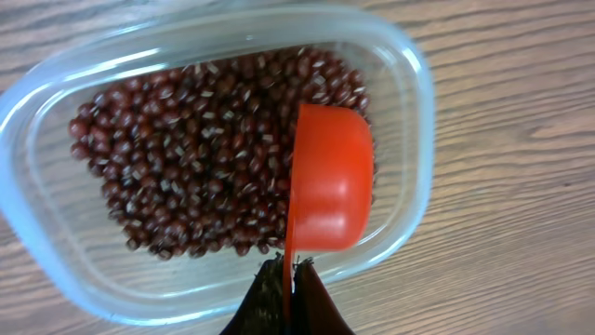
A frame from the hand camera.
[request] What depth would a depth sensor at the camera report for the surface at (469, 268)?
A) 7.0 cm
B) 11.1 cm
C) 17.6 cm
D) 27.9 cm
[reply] D
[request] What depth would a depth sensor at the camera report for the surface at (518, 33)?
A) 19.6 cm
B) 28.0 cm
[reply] A
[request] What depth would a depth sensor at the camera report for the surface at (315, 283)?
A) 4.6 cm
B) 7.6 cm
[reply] B
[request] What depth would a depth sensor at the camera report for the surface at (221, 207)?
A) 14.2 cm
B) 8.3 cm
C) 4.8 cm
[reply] A
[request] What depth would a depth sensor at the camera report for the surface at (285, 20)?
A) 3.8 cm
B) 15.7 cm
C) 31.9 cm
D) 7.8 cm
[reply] B
